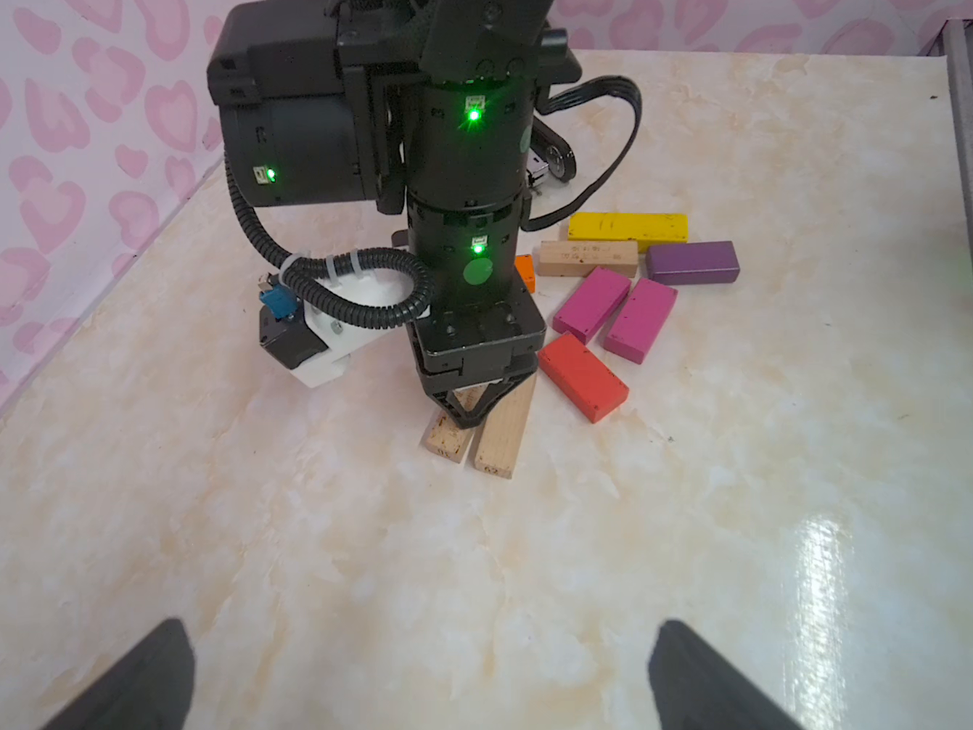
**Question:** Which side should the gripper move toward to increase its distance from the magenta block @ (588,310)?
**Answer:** left

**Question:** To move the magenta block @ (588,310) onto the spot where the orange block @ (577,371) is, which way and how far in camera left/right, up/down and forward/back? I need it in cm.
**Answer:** 1.5 left; 4.2 down; 2.4 back

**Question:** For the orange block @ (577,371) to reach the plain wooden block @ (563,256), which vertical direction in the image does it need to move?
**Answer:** up

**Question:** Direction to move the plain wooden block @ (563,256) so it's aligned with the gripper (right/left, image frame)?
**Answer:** left

